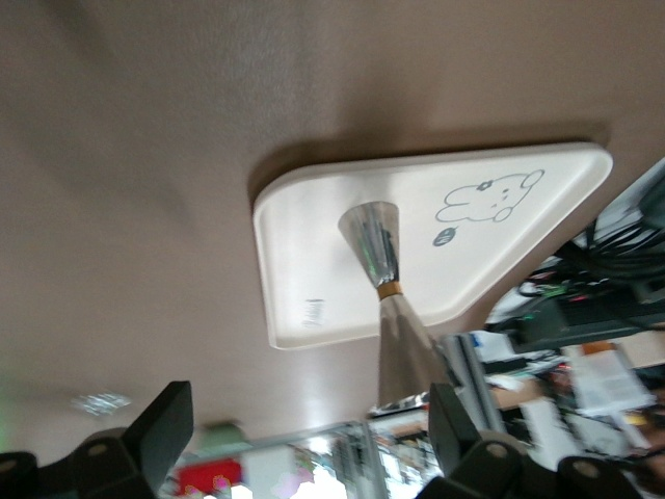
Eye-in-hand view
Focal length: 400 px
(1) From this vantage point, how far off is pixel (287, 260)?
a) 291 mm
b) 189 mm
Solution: a) 291 mm
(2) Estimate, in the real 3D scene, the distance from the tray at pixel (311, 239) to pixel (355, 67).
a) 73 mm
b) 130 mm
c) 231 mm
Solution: b) 130 mm
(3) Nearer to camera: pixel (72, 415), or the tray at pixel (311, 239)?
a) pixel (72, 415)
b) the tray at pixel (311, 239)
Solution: b) the tray at pixel (311, 239)
